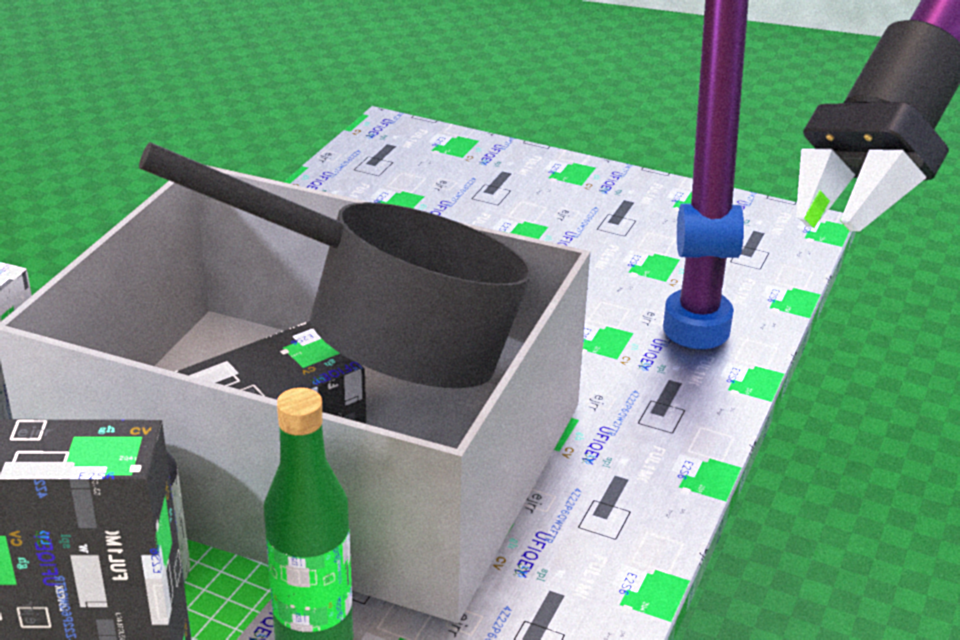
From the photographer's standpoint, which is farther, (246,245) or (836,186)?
(246,245)

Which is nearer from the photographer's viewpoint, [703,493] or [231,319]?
[703,493]

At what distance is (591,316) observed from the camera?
1459mm

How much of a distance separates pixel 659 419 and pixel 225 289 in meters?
0.45

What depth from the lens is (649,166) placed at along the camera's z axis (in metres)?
3.20

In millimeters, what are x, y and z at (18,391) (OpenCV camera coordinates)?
(-376, 58, 1156)

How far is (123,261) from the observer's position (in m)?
1.27

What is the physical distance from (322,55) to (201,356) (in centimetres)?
238.4

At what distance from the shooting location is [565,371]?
1255 millimetres

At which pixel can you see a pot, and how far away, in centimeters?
(386, 290), 112.2 centimeters

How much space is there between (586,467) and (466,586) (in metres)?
0.21

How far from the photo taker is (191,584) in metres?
1.13

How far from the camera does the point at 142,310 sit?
52.03 inches

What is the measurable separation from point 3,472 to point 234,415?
25.2 centimetres

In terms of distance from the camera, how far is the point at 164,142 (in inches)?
127.66

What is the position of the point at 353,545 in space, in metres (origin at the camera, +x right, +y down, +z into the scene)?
(-0.098, 0.175, 1.103)

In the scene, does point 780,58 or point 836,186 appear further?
point 780,58

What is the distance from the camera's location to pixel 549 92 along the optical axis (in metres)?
3.50
